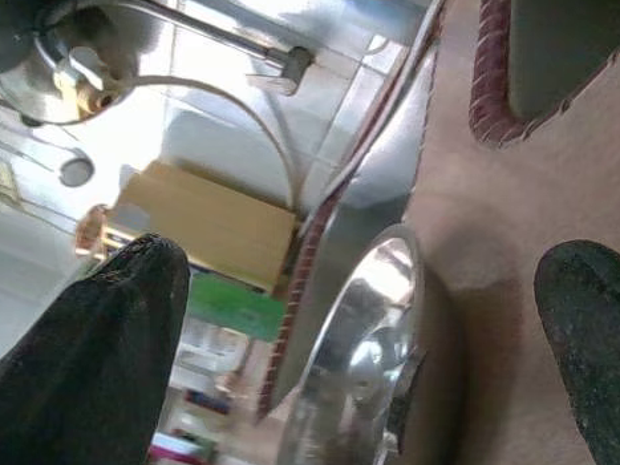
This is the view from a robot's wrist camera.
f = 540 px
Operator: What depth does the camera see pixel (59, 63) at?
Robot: Looks like 57.8 centimeters.
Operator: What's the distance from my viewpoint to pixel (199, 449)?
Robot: It's 95.5 centimeters away.
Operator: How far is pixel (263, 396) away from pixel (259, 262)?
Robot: They're about 22.4 centimeters apart.
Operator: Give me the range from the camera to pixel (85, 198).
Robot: Estimated at 105.4 centimeters.
